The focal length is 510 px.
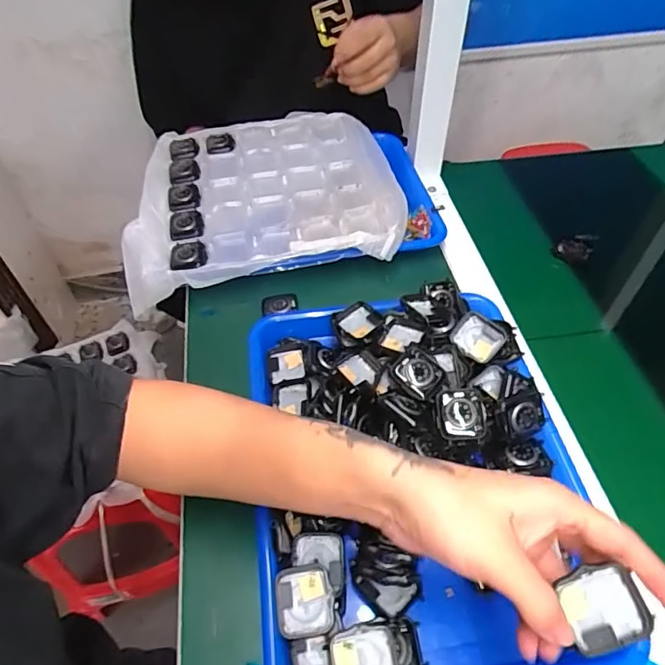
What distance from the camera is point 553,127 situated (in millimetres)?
1377

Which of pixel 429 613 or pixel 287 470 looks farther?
pixel 429 613

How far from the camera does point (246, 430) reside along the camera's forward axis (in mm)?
328

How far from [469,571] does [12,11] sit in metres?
1.423

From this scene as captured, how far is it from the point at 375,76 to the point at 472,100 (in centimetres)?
66.1

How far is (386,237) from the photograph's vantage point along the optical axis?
543mm

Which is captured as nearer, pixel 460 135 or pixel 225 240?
pixel 225 240

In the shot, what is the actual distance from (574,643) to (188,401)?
265mm

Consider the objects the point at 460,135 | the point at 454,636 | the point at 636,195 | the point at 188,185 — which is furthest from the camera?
the point at 460,135

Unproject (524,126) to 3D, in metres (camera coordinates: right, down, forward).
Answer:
(0.516, -0.554, 1.361)

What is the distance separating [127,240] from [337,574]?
404 millimetres

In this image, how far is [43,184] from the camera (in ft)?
4.221

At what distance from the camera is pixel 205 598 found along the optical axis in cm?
36.8

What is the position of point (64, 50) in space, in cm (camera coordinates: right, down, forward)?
(-60.5, -63.7, 114.1)

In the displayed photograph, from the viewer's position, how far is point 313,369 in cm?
45.8

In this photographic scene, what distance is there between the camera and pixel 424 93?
59.1 centimetres

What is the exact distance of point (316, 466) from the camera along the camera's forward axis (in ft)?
0.990

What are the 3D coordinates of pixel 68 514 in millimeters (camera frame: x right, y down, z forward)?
(-184, 126, 352)

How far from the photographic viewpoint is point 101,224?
1.381 m

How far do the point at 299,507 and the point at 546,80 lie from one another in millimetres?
1276

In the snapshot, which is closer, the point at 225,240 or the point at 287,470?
the point at 287,470

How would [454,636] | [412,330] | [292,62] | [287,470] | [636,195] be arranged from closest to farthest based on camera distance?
[287,470] → [454,636] → [412,330] → [636,195] → [292,62]

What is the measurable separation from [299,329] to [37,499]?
0.265 meters
